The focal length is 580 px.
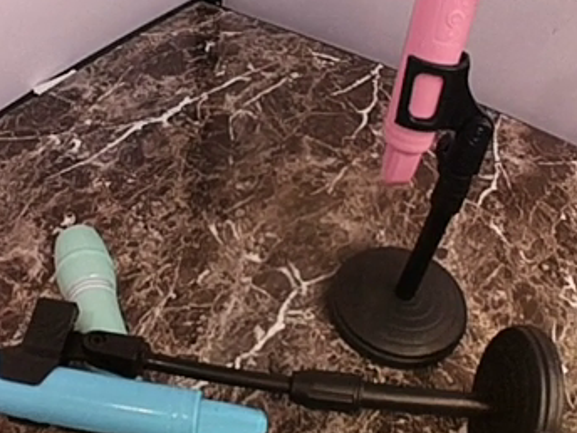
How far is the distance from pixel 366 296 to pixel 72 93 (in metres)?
0.40

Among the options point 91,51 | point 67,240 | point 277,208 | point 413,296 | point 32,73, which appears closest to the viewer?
point 67,240

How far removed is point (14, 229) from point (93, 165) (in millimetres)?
105

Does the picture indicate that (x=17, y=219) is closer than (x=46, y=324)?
No

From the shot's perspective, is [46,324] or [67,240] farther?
[67,240]

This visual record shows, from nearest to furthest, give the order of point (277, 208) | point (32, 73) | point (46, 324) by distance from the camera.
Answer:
1. point (46, 324)
2. point (277, 208)
3. point (32, 73)

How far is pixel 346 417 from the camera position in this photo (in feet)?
1.26

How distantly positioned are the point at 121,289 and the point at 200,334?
7.4 cm

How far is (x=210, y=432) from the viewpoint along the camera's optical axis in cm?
28.4

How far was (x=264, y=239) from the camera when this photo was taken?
49.5 centimetres

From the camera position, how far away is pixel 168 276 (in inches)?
17.78

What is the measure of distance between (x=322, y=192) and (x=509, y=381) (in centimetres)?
27.4

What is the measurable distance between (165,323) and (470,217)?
1.019 ft

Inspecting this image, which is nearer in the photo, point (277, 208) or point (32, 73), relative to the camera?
point (277, 208)

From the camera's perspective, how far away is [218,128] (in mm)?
597

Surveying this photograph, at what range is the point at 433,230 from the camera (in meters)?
0.39

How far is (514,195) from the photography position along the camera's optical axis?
1.915ft

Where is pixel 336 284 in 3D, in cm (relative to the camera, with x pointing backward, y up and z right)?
(-45.4, -5.4, 3.8)

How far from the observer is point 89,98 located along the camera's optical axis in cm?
60.6

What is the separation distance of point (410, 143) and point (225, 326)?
0.640 feet

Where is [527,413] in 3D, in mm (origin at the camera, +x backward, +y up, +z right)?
(-300, -115, 137)

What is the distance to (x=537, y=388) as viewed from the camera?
0.30 metres

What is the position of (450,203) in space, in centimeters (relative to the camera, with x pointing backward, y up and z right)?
(-36.9, 0.8, 10.6)
